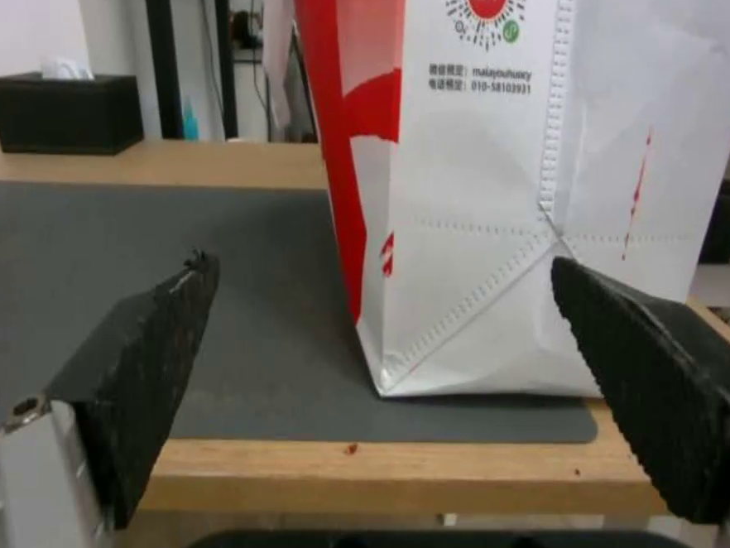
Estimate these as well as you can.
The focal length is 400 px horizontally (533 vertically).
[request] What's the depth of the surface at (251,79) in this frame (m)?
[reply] 1.832
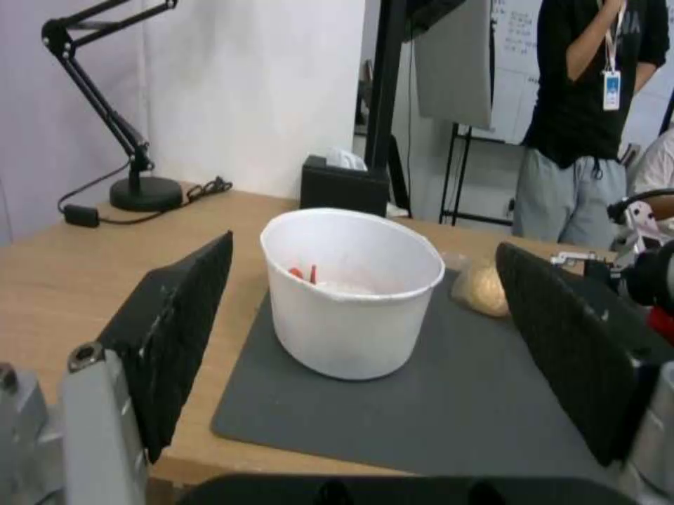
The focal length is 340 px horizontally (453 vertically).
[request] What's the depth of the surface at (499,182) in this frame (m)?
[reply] 2.829
